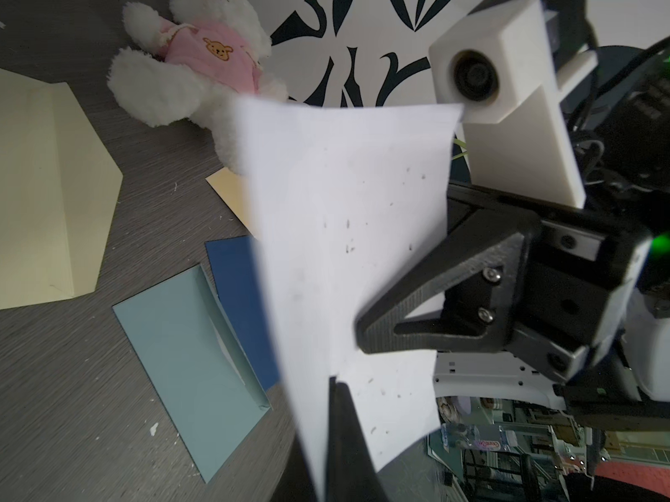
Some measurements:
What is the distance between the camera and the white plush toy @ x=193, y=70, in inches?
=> About 14.0 in.
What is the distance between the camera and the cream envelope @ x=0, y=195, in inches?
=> About 9.5 in.
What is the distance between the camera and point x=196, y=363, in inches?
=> About 13.6 in.
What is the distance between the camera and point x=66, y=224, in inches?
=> About 10.8 in.
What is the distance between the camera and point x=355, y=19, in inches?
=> About 21.3 in.
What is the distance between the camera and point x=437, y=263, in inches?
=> About 4.7 in.
